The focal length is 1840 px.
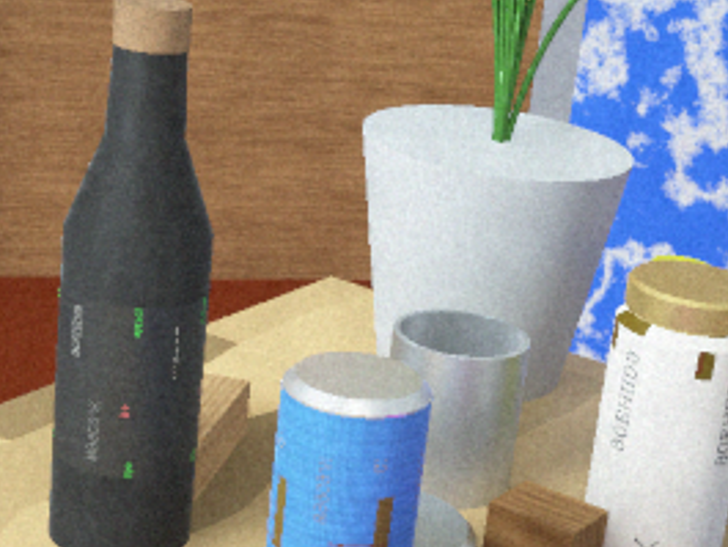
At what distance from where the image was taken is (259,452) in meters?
0.905

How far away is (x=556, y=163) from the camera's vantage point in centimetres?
96.7

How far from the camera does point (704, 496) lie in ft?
2.565

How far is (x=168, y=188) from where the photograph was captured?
29.30 inches

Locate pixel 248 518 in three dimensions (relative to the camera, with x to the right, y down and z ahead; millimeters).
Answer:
(-51, 110, 836)

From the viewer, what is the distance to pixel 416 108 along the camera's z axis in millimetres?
1046

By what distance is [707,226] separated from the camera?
1.389 m

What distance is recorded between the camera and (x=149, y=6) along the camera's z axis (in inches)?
28.67

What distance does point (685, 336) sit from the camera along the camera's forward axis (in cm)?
76.0

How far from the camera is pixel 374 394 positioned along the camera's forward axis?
637mm
